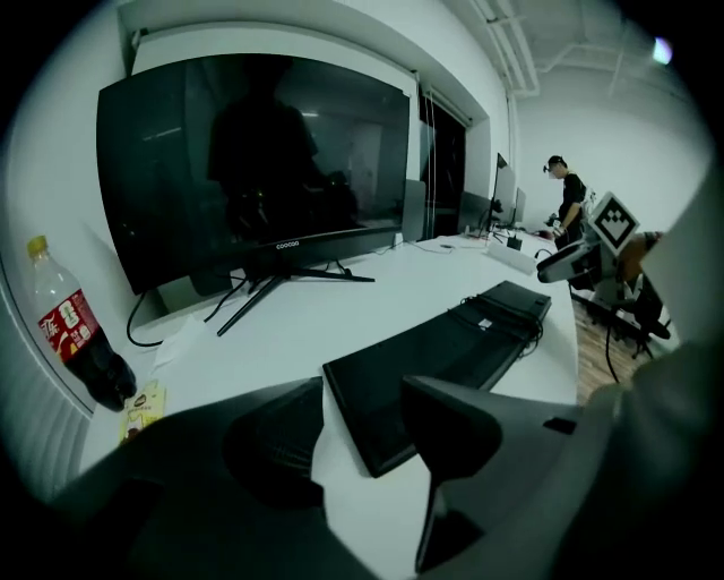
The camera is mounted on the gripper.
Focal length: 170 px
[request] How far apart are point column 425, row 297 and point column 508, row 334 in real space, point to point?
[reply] 17.0 centimetres
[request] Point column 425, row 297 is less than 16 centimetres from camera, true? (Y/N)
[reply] N
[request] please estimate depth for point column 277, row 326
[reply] 27.1 centimetres
